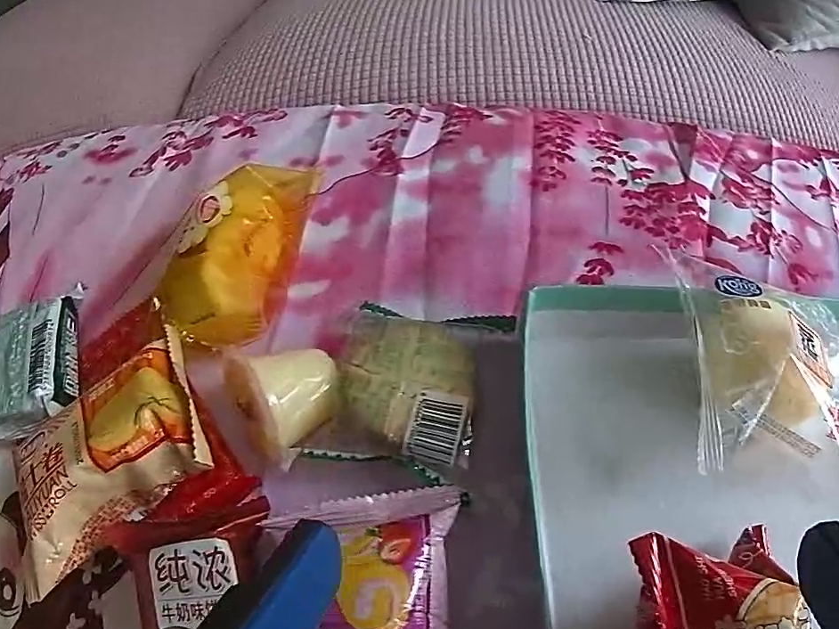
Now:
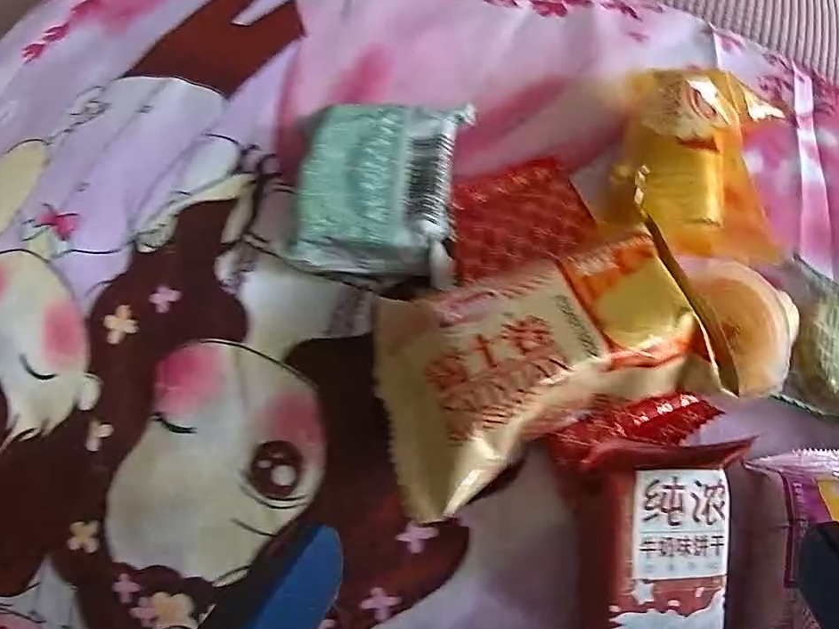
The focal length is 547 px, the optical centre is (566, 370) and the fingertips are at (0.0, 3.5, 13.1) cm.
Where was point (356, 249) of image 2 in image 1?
[12, 421]
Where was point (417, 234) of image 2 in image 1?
[34, 400]
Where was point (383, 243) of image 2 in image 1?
[20, 413]
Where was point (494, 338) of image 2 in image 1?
[37, 464]
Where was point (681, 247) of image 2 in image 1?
[214, 343]
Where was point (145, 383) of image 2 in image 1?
out of view
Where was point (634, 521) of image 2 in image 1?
[153, 592]
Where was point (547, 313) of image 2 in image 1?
[64, 437]
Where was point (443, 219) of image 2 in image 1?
[53, 383]
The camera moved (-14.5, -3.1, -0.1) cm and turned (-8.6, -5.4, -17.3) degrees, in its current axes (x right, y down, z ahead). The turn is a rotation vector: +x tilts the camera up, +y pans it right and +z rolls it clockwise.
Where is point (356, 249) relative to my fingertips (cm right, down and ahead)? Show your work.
Same point in image 1: (12, 421)
Lens distortion: too large to triangulate
Depth by eye: about 15.4 cm
Right of the camera: about -6.3 cm
Down from the camera: about -3.7 cm
From the fingertips = (right, down, depth) - fingertips = (-6.3, -3.7, 15.4) - (0.0, 3.5, 13.1) = (-6.3, -7.2, 2.3) cm
Would closing now pinch that exact spot? no
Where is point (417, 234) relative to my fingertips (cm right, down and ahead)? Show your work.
Same point in image 1: (34, 400)
Lens distortion: too large to triangulate
Depth by eye: about 15.4 cm
Right of the camera: about -4.4 cm
Down from the camera: about -4.0 cm
From the fingertips = (right, down, depth) - fingertips = (-4.4, -4.0, 15.4) - (0.0, 3.5, 13.1) = (-4.4, -7.5, 2.3) cm
Would closing now pinch that exact spot? no
